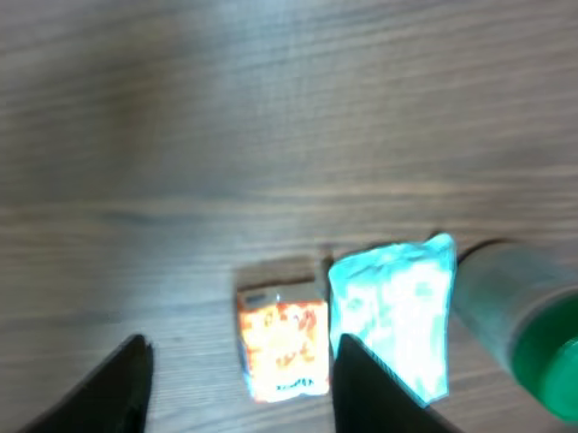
[request] Could a parallel gripper set to 90 mm close around the snack bag @ column 281, row 310? Answer yes or no.
[reply] Yes.
[request] From this vantage point, how far off is the snack bag @ column 281, row 310? Use a full sentence.
[reply] The snack bag @ column 281, row 310 lies at roughly 226 mm from the camera.
[request] Guess how far the teal packet @ column 394, row 278 is from the lens. Use a full sentence.
[reply] Along the camera's viewing axis, the teal packet @ column 394, row 278 is 234 mm out.
